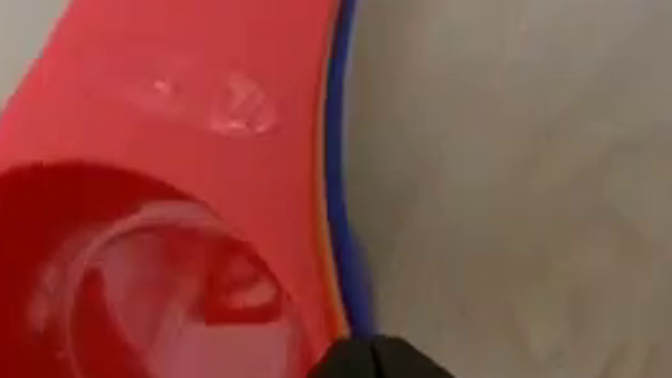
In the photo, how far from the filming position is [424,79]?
0.534 feet

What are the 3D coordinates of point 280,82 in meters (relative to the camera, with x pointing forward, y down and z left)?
(0.109, -0.014, 0.008)

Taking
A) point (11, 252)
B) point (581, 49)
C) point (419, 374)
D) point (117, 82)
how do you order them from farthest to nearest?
point (581, 49) > point (11, 252) > point (117, 82) > point (419, 374)

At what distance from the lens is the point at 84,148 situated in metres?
0.11

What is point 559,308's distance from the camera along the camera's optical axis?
0.16m

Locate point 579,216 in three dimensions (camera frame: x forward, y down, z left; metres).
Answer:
(0.161, 0.006, -0.047)

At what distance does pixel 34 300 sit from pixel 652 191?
116 mm

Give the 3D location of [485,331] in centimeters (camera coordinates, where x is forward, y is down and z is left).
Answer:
(16.6, 2.9, -3.0)

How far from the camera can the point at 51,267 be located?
0.468 feet

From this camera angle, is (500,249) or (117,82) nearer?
(117,82)

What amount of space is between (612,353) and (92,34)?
0.11m

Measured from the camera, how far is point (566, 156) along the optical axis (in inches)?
6.31

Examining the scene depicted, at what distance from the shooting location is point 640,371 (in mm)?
162

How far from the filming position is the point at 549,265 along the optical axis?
0.16 meters

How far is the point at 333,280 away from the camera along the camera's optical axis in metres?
0.11

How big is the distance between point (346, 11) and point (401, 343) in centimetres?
4.5

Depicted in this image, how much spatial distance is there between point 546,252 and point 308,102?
0.243 ft

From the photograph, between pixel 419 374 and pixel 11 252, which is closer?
pixel 419 374

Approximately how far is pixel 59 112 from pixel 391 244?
7.7 centimetres

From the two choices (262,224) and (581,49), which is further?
(581,49)

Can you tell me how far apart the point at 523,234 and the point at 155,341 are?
0.07 m

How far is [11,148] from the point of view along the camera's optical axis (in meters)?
0.11

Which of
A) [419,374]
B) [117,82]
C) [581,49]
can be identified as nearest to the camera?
[419,374]
